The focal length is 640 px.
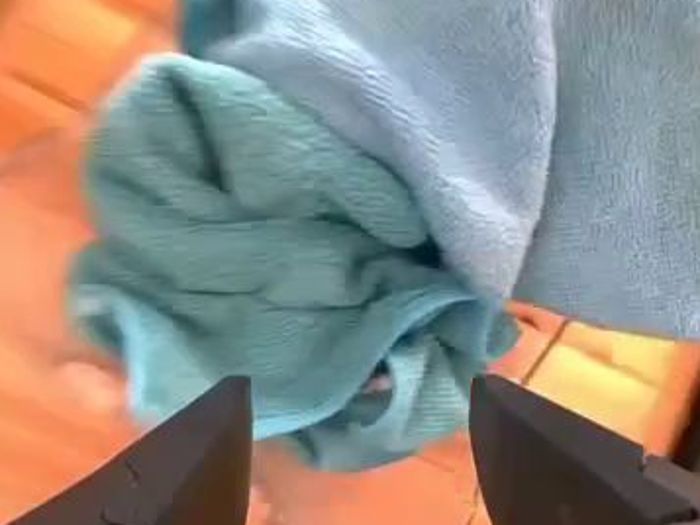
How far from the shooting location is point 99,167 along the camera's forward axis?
19.2cm

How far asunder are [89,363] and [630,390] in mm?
250

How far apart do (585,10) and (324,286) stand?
10.0 centimetres

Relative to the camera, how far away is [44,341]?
26.0 centimetres

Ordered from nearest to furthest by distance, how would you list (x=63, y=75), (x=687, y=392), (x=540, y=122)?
1. (x=540, y=122)
2. (x=63, y=75)
3. (x=687, y=392)

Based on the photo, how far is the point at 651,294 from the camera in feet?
0.640

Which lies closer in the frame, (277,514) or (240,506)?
(240,506)

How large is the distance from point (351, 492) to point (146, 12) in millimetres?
232

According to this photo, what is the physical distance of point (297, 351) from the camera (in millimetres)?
203

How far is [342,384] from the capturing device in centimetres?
19.1

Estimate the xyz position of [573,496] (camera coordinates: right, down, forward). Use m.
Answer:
(0.026, 0.027, 0.073)

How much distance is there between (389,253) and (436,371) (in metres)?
0.040

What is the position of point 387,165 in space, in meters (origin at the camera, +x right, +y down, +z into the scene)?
(0.010, -0.026, 0.176)

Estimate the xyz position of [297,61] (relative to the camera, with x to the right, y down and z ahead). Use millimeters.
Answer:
(-14, -52, 167)

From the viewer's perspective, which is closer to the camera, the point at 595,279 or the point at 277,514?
the point at 595,279

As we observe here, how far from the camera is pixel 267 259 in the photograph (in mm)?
193

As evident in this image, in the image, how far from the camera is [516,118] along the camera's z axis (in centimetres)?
16.7

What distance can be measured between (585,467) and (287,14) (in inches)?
5.44

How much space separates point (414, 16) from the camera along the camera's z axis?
0.164m

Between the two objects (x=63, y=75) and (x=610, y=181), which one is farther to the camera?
(x=63, y=75)

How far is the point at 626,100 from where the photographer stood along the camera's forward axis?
17.6 cm

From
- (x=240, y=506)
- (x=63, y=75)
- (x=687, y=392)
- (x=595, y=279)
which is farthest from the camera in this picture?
(x=687, y=392)

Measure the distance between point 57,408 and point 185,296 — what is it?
0.100 metres
